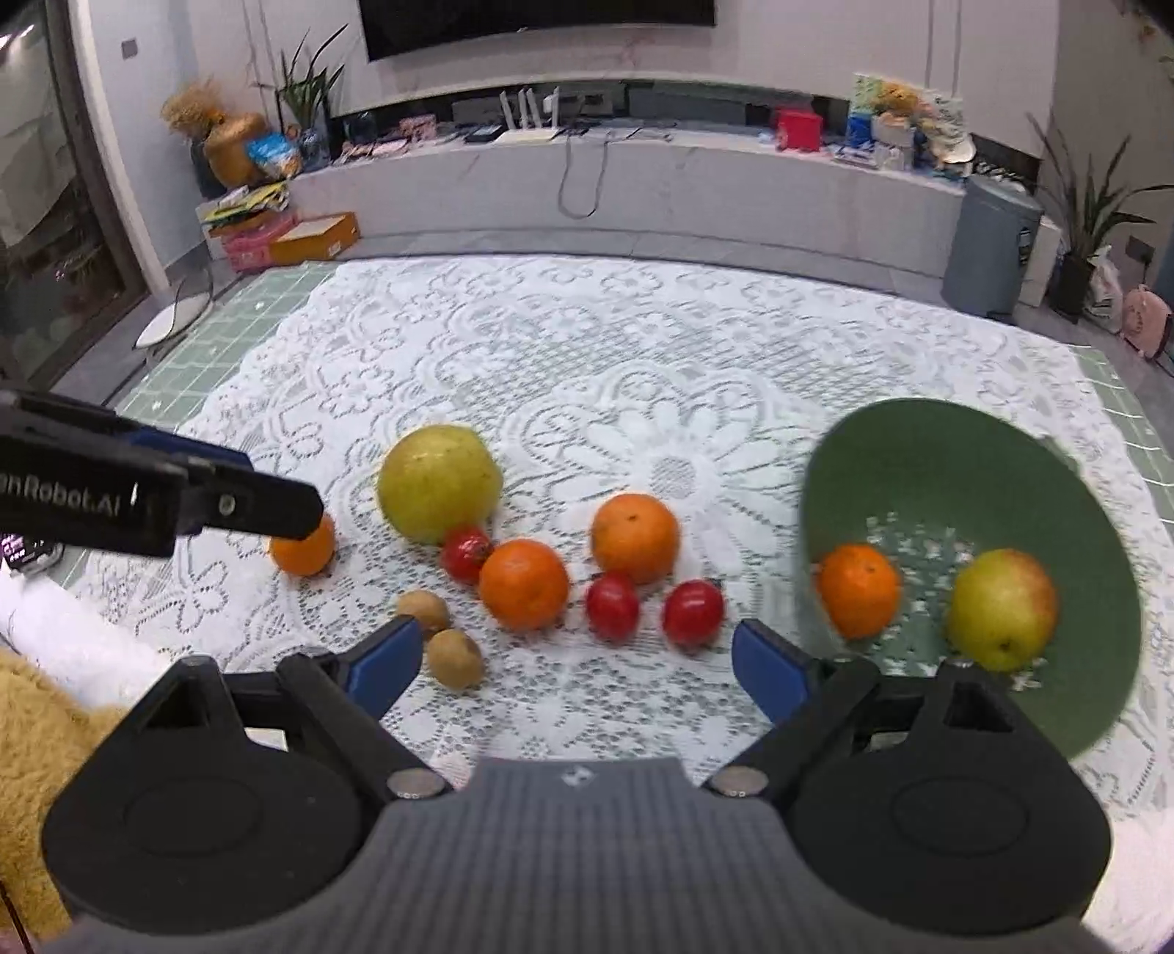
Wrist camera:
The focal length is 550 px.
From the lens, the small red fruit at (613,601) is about 256 mm away.
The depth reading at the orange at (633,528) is 269 mm.
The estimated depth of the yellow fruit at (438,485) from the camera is 280 mm.
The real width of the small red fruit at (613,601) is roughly 25 mm.
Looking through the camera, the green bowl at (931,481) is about 274 mm away.
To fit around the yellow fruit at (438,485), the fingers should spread 68 mm.
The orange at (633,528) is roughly 45 mm across.
